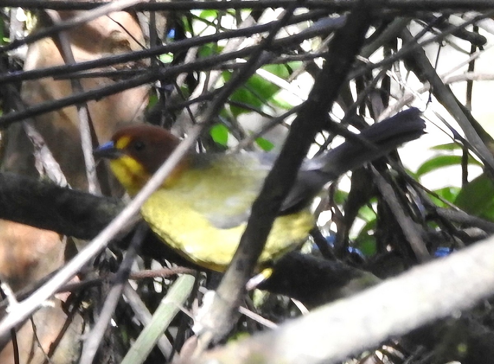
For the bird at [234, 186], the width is 56 millimeters.
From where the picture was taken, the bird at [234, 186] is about 475 millimeters away.
